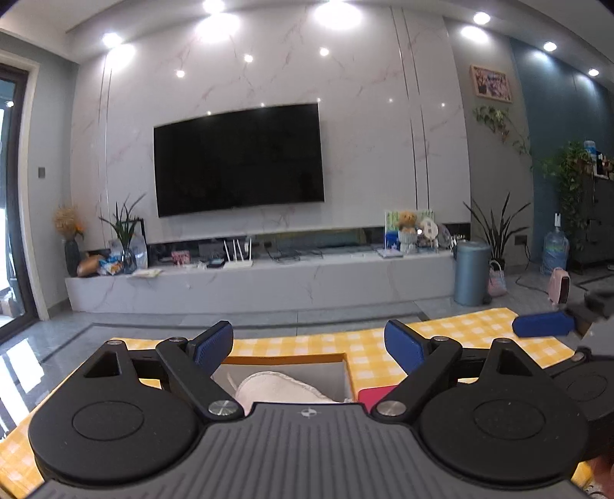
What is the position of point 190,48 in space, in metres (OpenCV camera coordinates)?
(-0.945, -1.677, 1.717)

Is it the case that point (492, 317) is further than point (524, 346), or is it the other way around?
point (492, 317)

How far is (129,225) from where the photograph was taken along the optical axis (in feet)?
6.212

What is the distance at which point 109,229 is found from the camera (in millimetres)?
2010

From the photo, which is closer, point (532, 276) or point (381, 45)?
point (381, 45)

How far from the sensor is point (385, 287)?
1.865 metres

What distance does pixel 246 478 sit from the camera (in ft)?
0.139

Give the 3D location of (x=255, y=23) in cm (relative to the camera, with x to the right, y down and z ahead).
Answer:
(-41.5, -183.6, 168.8)

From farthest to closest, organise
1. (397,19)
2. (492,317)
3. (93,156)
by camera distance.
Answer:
(93,156) → (397,19) → (492,317)

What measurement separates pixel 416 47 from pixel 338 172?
1.281 m

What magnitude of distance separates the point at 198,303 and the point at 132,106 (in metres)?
1.703

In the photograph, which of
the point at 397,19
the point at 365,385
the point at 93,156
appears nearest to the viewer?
the point at 365,385

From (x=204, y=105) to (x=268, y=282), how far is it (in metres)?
1.388

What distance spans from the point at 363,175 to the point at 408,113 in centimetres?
61.2

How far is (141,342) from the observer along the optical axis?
662 mm

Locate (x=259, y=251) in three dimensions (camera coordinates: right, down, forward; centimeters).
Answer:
(-34.9, -3.9, 206.3)

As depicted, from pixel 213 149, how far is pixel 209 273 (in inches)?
33.49

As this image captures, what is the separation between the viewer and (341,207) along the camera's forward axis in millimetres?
2007

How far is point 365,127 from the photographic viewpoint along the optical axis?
6.180 ft

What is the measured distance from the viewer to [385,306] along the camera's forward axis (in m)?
1.834

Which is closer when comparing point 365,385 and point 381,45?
point 365,385

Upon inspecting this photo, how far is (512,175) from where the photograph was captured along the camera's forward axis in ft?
6.421

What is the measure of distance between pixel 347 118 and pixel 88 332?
2.427m
